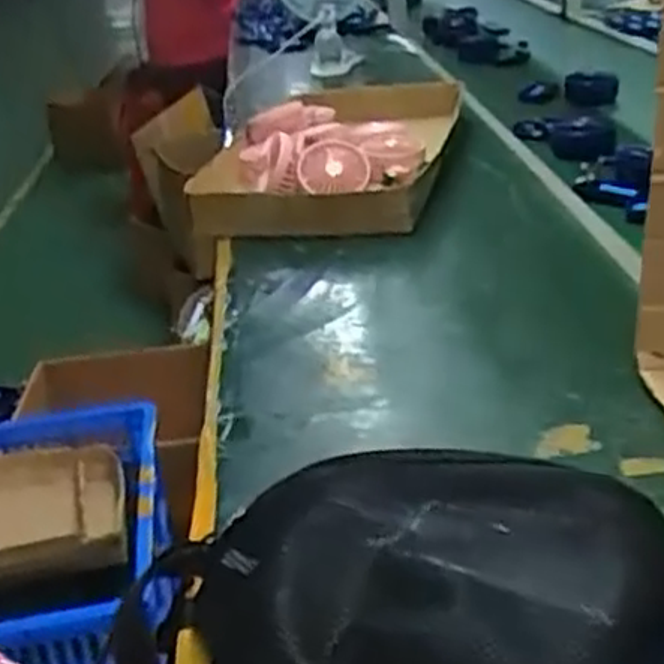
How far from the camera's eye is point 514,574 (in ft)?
1.655

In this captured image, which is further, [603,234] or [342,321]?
[603,234]

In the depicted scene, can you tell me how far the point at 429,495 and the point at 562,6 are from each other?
1.774m

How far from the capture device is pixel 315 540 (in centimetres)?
52.3

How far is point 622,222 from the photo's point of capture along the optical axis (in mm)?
1057

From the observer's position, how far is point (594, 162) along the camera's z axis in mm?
1136

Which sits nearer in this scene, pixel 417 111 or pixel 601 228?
pixel 601 228

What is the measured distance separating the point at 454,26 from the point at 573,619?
1.596 meters

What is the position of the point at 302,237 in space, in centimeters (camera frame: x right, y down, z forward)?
(-3.3, -10.6, 106.8)

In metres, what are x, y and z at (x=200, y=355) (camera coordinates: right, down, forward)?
(-0.228, 0.041, 1.663)

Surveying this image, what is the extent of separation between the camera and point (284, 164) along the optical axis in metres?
1.124

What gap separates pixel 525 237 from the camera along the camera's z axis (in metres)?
1.019

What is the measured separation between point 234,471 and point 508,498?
9.47 inches

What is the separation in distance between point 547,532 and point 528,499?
2.0 cm

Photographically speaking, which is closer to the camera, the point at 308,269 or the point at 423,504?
the point at 423,504

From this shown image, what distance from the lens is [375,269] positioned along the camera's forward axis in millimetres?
988

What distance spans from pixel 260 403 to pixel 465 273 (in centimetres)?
29.9

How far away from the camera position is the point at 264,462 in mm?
703

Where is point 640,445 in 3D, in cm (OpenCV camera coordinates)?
(21.8, 8.0, 67.6)

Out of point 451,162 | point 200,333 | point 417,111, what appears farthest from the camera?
point 200,333

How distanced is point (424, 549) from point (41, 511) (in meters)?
0.968

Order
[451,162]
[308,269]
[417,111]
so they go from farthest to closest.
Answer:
[417,111], [451,162], [308,269]

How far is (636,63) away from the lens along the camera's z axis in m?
1.720
